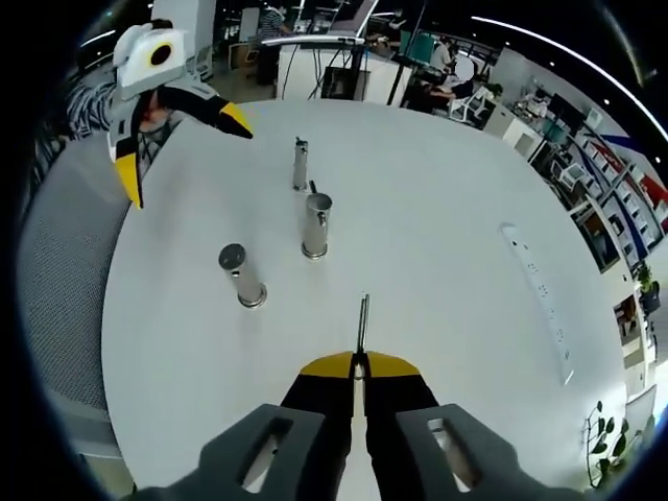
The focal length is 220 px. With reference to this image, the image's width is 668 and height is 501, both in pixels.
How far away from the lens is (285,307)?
0.590ft

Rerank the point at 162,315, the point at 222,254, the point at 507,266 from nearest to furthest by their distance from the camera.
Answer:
the point at 222,254 → the point at 162,315 → the point at 507,266

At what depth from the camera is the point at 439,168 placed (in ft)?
1.172

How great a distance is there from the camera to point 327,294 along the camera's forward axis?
0.193 metres

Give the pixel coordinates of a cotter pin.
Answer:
[362, 320]

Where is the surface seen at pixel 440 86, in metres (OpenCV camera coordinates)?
(0.967, -1.757, 1.640)

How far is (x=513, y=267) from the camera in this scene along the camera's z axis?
263mm

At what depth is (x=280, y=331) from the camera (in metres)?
0.168

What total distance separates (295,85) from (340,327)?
207.8 cm

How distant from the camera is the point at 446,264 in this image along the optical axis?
23.8cm

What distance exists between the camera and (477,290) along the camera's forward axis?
8.94 inches

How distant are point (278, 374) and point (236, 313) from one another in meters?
0.062

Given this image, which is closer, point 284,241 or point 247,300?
point 247,300

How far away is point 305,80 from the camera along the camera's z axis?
1451mm

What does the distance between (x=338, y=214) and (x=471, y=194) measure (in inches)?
9.85

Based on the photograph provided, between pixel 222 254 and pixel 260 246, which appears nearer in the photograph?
pixel 222 254

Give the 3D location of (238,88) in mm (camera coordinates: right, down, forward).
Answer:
(-1638, -2506, 2293)

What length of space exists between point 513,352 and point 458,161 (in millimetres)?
382
